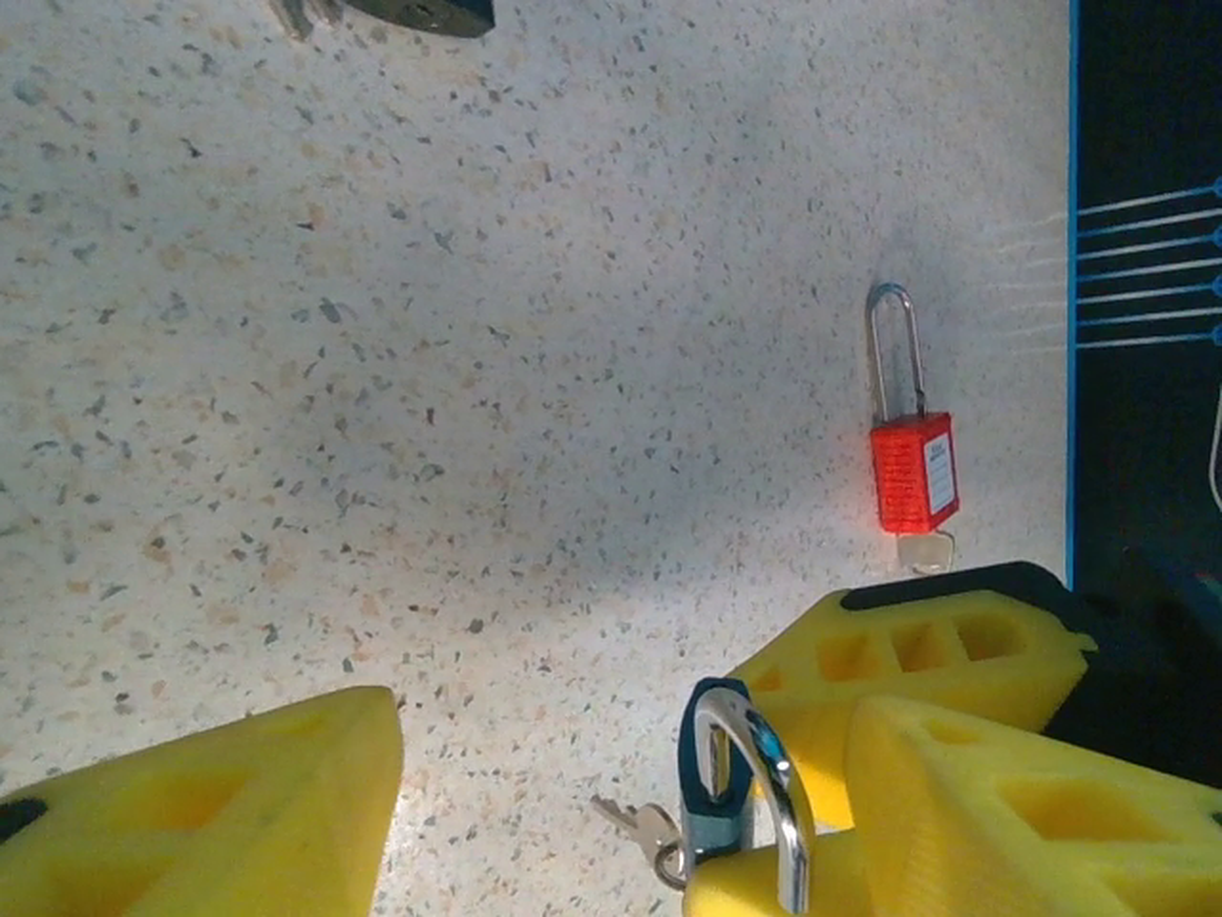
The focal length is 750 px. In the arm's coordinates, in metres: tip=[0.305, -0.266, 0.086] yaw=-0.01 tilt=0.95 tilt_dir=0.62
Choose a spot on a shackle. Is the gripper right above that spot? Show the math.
Shackle: pixel (766, 772)
Where the gripper would land: (334, 642)
Offset right in the image ≈ 0.009 m
Offset up in the image ≈ -0.004 m
Image right, in the arm's axes = (cos(yaw), sin(yaw)) = (cos(-0.01), sin(-0.01)) = (1.000, -0.010)
Image up, in the arm's axes = (-sin(yaw), cos(yaw)) = (0.010, 1.000)
Move = offset right * image right + offset up * image up = 0.009 * (1.000, -0.010) + (-0.004) * (0.010, 1.000) = (0.009, -0.004) m
New position = tip + move = (0.305, -0.266) + (0.009, -0.004) = (0.314, -0.270) m
Length of the move = sqrt(0.009^2 + (-0.004)^2) = 0.010 m
Lined up (within 0.02 m)? 0.010 < 0.02, so yes
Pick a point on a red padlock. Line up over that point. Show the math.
Red padlock: pixel (911, 469)
Where the gripper would land: (334, 642)
Offset right in the image ≈ 0.237 m
Offset up in the image ≈ 0.037 m
Image right, in the arm's axes = (cos(yaw), sin(yaw)) = (cos(-0.01), sin(-0.01)) = (1.000, -0.010)
Image up, in the arm's axes = (-sin(yaw), cos(yaw)) = (0.010, 1.000)
Move = offset right * image right + offset up * image up = 0.237 * (1.000, -0.010) + 0.037 * (0.010, 1.000) = (0.237, 0.035) m
New position = tip + move = (0.305, -0.266) + (0.237, 0.035) = (0.542, -0.231) m
Length of the move = sqrt(0.237^2 + 0.035^2) = 0.240 m
Lined up before moving (within 0.02 m)? 0.240 >= 0.02, so no
